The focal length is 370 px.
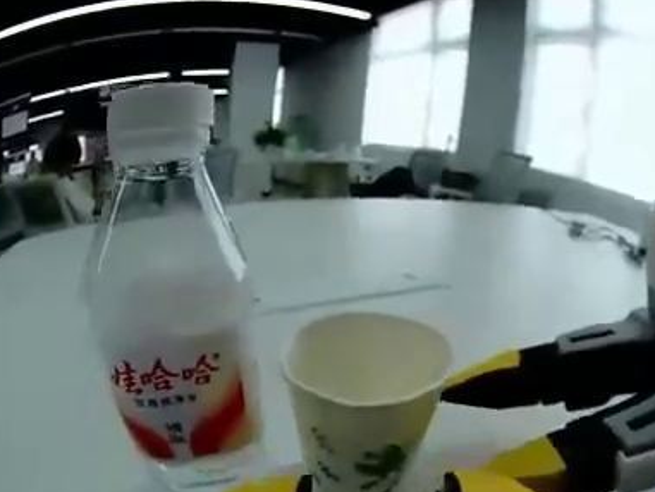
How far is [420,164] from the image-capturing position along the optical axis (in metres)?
2.872

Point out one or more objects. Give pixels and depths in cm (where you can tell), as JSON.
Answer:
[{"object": "white table", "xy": [6, 465]}, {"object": "white paper cup", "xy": [367, 410], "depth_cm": 11.2}, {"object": "clear capped bottle", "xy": [174, 310]}]

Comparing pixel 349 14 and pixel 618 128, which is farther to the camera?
pixel 349 14

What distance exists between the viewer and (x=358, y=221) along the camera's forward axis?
744 millimetres

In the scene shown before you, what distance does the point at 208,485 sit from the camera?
4.18 inches

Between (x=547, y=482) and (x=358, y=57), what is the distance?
199.82 inches

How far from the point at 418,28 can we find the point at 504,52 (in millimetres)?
1284

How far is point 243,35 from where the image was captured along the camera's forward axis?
4722 millimetres

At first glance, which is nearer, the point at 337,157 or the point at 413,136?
the point at 337,157

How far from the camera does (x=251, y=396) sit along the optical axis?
0.109 m

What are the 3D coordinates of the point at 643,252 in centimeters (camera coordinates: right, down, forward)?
(95.9, -4.1, 81.6)

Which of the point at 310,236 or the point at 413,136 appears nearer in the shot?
the point at 310,236

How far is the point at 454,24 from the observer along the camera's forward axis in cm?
294.1

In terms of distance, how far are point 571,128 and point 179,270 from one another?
108.17 inches

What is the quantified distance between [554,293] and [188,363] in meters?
0.487

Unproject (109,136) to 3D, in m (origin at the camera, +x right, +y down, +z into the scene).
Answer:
(-0.061, -0.033, 0.086)

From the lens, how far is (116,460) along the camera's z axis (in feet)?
0.522

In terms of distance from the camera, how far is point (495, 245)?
2.126 ft
